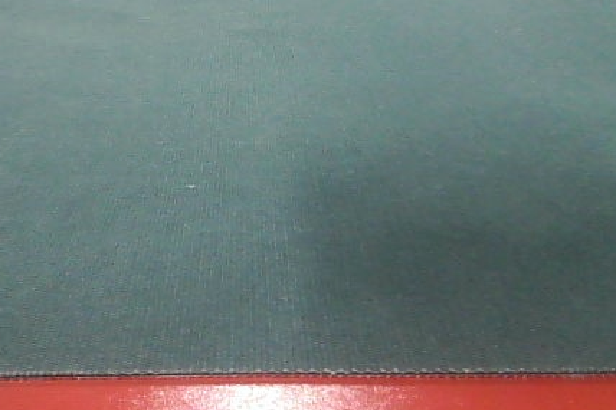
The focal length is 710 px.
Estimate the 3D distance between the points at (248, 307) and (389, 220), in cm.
9.6
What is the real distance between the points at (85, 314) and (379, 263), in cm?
13.0
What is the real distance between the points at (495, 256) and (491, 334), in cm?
5.5
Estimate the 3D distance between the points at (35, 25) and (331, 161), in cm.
39.9
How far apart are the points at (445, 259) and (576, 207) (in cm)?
8.7
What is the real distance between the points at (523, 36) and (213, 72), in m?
0.28
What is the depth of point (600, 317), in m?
0.28
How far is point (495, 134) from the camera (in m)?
0.44
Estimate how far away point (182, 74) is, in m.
0.57
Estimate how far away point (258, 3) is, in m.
0.75
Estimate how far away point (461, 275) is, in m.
0.31
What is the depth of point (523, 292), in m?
0.29
